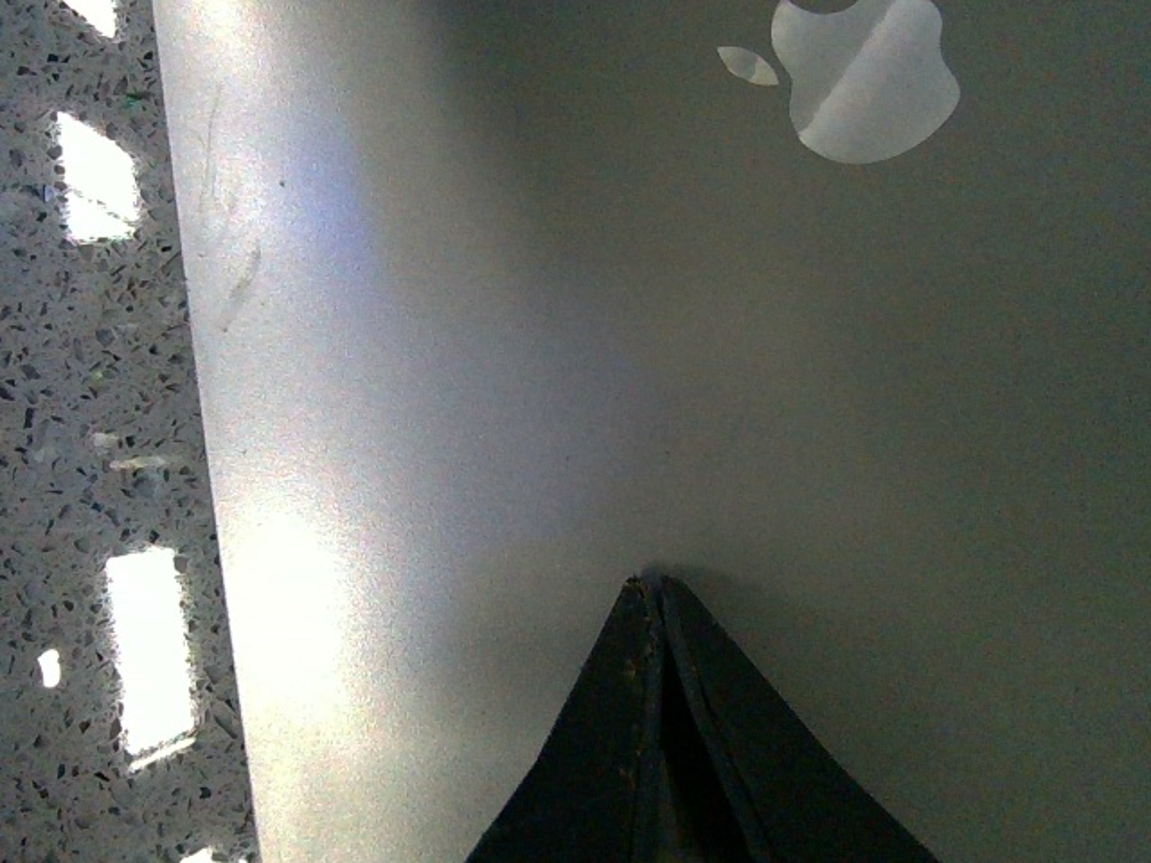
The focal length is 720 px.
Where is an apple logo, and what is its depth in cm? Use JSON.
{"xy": [864, 76], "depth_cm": 10.6}
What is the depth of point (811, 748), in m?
0.067
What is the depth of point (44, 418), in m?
0.113
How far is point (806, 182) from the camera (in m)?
0.105
